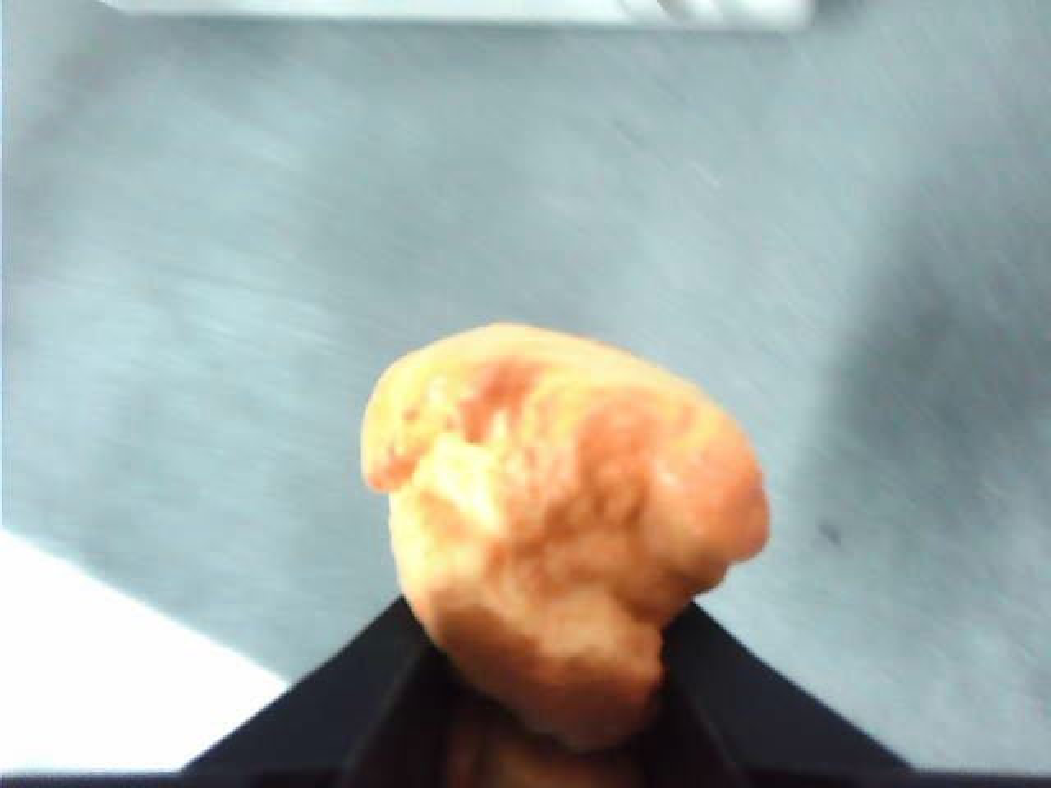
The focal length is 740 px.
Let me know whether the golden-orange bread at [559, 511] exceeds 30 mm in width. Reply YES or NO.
YES.

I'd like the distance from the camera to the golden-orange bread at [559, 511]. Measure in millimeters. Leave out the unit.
78

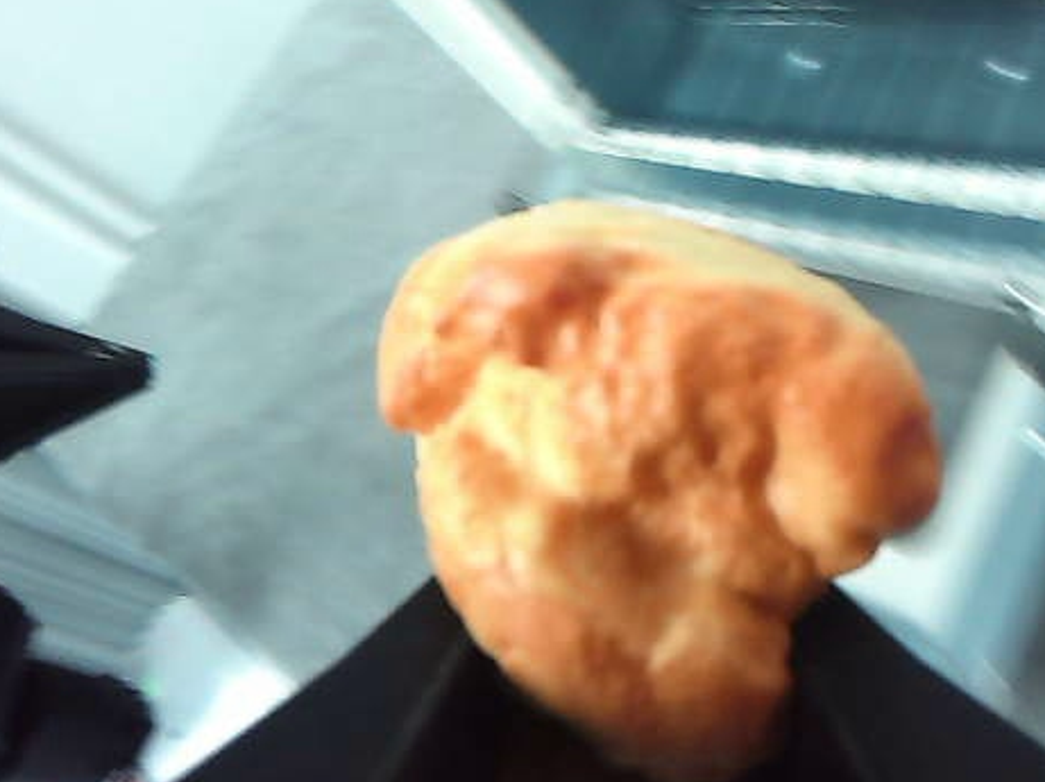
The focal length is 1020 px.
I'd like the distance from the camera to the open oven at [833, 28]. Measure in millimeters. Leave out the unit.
479

